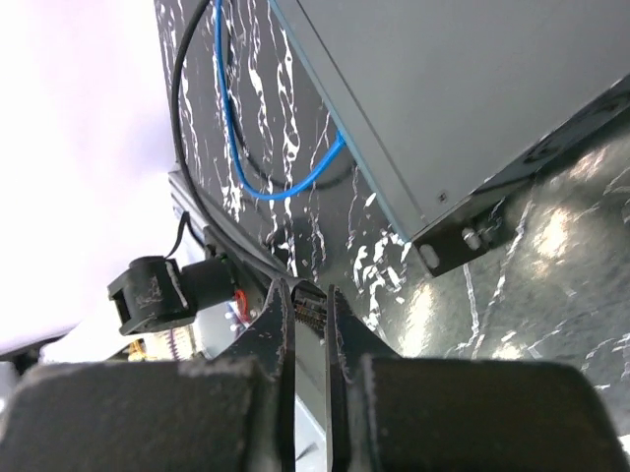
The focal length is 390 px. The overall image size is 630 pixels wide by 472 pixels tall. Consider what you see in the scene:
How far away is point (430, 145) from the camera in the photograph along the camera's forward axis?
0.15 metres

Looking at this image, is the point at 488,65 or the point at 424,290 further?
the point at 424,290

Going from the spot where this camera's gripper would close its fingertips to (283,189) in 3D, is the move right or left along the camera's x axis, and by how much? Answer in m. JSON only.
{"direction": "left", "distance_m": 0.032}

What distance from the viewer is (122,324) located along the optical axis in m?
0.45

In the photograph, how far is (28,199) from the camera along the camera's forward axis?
61.6 centimetres

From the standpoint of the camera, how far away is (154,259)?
46.5 cm

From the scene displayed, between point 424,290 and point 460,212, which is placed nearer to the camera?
point 460,212

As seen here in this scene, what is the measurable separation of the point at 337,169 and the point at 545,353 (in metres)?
0.17

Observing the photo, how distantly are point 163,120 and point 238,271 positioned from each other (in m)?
0.35

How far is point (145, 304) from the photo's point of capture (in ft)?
1.43

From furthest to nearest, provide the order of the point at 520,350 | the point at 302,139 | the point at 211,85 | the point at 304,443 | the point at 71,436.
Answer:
the point at 304,443 → the point at 211,85 → the point at 302,139 → the point at 520,350 → the point at 71,436

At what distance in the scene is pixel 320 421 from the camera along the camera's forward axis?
0.42 meters

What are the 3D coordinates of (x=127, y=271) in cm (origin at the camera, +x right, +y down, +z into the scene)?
(-22.5, 3.7, 44.9)

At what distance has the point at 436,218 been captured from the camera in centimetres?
16.0

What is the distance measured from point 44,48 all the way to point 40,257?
34.1cm

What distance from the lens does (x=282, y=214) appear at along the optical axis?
1.236ft

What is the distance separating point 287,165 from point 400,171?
18.6 centimetres

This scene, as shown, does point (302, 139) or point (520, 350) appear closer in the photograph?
point (520, 350)

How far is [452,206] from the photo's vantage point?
0.500ft

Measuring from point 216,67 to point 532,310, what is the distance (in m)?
0.39

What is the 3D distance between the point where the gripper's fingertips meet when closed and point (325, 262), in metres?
0.18

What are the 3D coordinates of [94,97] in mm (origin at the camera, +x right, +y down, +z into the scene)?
(-354, -225, 601)

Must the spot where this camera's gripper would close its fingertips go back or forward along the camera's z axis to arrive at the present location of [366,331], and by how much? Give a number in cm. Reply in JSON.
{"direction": "back", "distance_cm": 5.7}

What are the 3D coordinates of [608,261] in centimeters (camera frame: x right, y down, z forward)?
(11.4, 0.8, 15.0)

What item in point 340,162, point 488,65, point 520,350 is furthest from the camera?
point 340,162

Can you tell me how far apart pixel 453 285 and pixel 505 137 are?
11.1cm

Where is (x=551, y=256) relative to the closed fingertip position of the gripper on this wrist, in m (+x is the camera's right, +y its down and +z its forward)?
(0.104, -0.012, 0.019)
